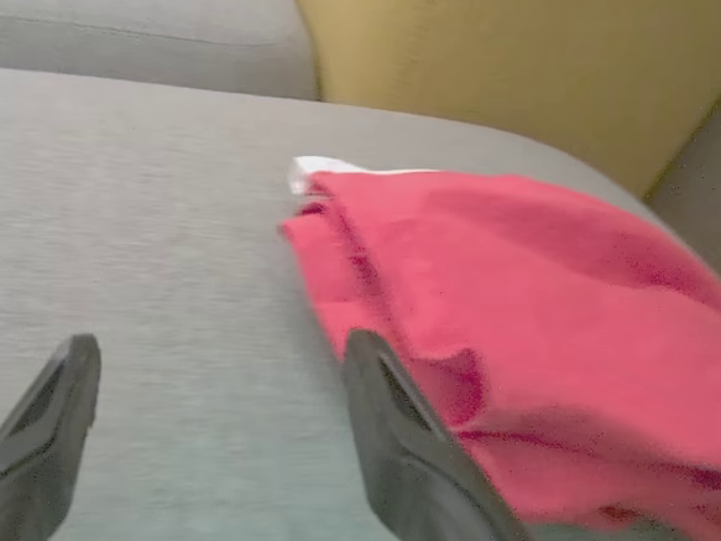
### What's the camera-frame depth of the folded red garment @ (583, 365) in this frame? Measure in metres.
Roughly 0.163 metres.

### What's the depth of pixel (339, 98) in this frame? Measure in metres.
0.579 metres from the camera.

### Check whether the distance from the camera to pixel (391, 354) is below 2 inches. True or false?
false

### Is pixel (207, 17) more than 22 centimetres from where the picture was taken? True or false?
true

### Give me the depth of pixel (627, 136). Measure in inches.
23.1 inches, roughly.

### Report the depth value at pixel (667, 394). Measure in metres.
0.170 metres, roughly.

